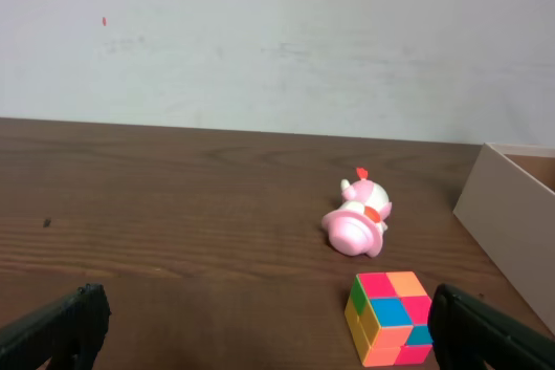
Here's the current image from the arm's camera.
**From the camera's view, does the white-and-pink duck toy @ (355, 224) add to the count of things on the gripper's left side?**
No

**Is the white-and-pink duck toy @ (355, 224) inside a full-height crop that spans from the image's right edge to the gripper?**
Yes

